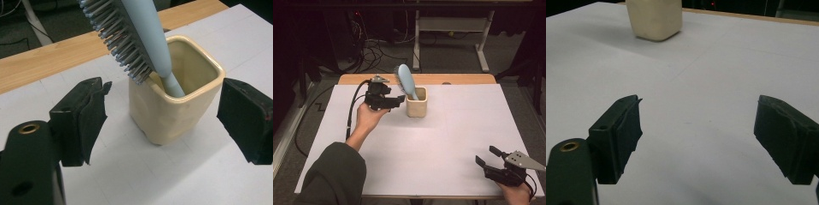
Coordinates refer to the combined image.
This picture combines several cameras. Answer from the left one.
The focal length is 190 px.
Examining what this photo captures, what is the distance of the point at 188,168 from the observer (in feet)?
0.77

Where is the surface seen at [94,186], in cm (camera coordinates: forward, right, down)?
(21.9, -4.8, 9.7)

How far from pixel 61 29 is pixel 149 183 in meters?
1.51

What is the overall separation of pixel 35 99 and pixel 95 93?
22.3cm

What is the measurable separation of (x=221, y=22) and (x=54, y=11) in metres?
1.54

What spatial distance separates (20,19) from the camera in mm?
1474

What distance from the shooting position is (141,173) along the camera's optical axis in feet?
0.75

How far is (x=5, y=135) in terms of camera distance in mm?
249

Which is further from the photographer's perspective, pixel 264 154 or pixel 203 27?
pixel 203 27

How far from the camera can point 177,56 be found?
22.7cm

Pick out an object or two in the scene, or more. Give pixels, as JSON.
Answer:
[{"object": "cream cup", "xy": [177, 97]}]

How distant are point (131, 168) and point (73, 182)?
0.07m

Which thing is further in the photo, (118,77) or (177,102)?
(118,77)

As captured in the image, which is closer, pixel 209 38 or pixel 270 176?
pixel 270 176

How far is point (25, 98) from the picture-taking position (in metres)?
0.28

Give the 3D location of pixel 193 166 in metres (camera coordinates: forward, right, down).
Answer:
(0.235, 0.075, 0.083)

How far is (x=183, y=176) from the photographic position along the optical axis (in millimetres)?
228

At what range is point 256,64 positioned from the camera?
0.35 meters
